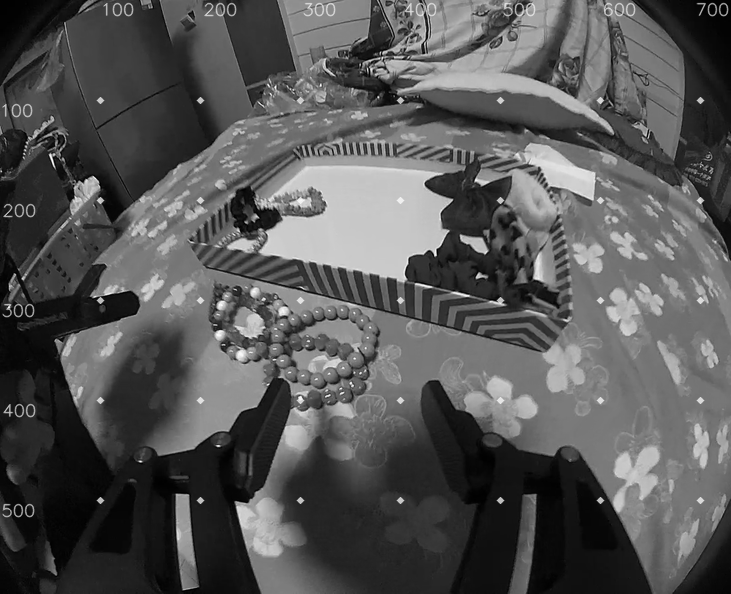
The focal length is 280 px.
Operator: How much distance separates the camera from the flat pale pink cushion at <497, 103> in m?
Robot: Close to 0.359 m.
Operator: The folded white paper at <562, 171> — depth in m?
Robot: The folded white paper at <562, 171> sits about 0.261 m away.
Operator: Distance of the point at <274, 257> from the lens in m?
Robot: Depth: 0.197 m.
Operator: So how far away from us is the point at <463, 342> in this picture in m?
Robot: I'd estimate 0.173 m.
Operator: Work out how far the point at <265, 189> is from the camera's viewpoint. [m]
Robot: Depth: 0.325 m.
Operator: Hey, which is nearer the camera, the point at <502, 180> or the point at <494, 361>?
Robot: The point at <494, 361> is nearer.
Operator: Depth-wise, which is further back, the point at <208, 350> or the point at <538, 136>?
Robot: the point at <538, 136>
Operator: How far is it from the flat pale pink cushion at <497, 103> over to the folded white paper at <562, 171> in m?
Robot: roughly 0.222 m
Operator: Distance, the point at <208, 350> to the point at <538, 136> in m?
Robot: Around 0.620 m.
